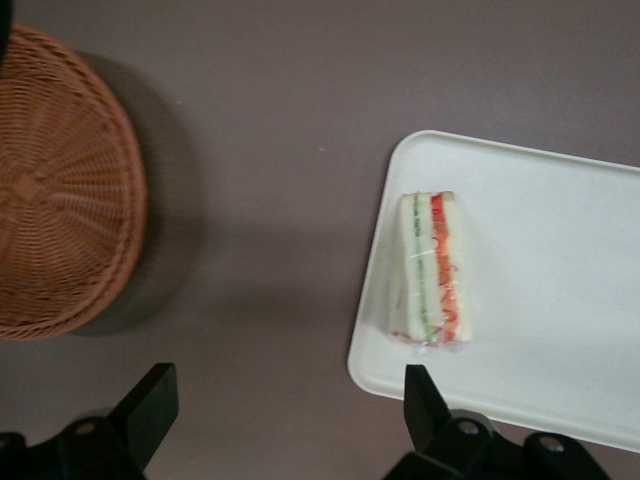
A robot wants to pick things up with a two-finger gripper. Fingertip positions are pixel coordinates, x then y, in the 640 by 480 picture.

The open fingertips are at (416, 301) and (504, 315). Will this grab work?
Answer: No

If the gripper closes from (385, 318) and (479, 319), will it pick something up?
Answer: Yes

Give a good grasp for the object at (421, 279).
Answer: [[381, 309], [485, 312]]

